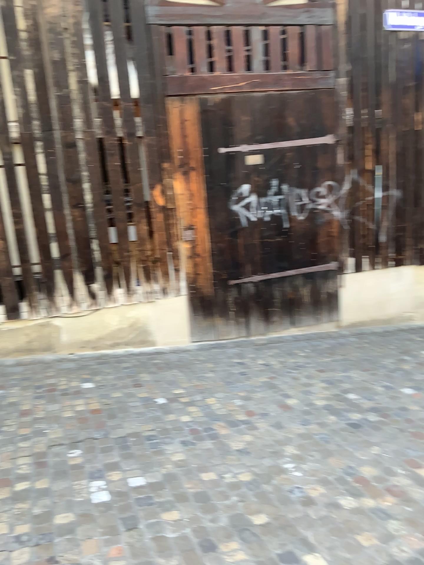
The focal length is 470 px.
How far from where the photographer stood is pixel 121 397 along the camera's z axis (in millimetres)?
3732

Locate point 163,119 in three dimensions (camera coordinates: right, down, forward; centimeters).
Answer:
(-48, -158, 458)

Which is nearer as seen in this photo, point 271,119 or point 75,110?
point 75,110

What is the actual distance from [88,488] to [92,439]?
0.53 metres

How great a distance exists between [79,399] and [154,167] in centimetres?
231

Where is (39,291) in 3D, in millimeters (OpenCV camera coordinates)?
(-1665, 101, 4523)

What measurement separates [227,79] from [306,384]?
3.05 m

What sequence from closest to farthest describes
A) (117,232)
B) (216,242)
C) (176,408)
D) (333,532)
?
(333,532)
(176,408)
(117,232)
(216,242)

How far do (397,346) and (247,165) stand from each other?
2.47m

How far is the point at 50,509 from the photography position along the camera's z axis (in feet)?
7.82

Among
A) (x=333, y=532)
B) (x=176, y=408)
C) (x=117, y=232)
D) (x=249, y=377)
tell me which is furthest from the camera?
(x=117, y=232)

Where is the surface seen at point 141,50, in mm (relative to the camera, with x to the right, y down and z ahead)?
(-670, -2156, 4406)

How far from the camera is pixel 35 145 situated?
4312 millimetres

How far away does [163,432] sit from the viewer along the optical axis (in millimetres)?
3189

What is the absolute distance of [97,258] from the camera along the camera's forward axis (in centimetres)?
464

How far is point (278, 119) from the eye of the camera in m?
4.90

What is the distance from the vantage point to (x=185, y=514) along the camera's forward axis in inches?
92.9

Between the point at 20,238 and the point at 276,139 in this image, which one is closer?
the point at 20,238

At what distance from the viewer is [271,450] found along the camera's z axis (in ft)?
9.84

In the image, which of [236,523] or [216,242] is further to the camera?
[216,242]

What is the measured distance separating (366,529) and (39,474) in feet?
5.85

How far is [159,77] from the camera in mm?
4508

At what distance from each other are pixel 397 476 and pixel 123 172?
11.3 feet
